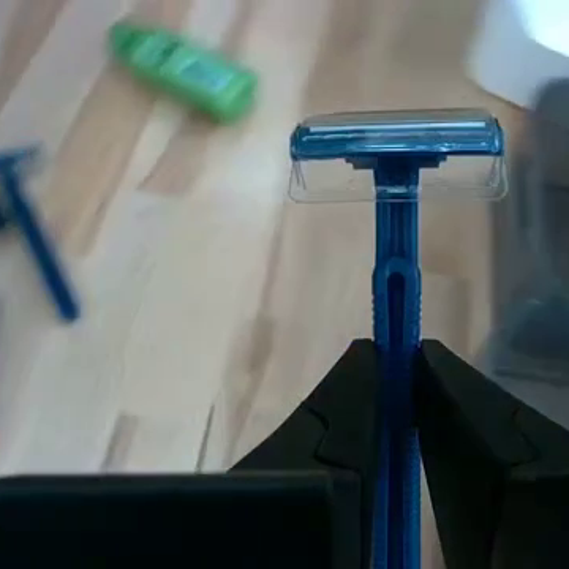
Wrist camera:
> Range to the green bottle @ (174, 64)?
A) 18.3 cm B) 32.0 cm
B)
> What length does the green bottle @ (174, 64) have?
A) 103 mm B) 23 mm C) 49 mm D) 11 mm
A)
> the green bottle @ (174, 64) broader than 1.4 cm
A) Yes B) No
A)
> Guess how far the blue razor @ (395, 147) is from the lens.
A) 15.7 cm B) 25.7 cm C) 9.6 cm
C)
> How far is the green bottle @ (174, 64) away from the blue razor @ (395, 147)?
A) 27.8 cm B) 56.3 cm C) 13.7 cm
A)
